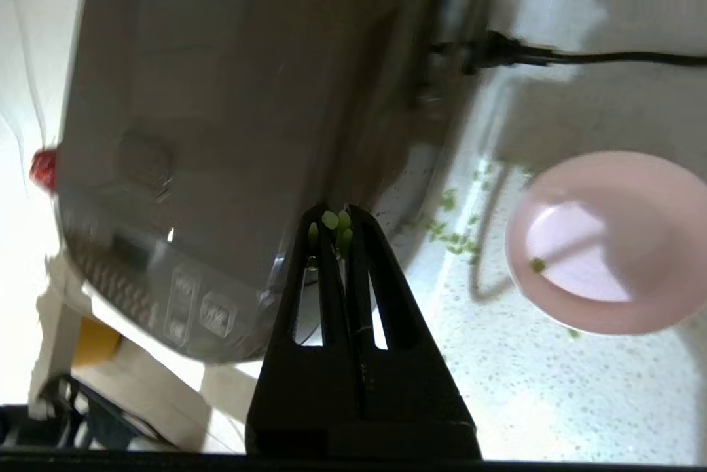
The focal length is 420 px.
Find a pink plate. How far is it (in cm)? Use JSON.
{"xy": [613, 220], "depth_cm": 30.7}
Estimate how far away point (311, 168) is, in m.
0.191
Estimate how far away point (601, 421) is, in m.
0.311
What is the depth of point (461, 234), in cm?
36.7
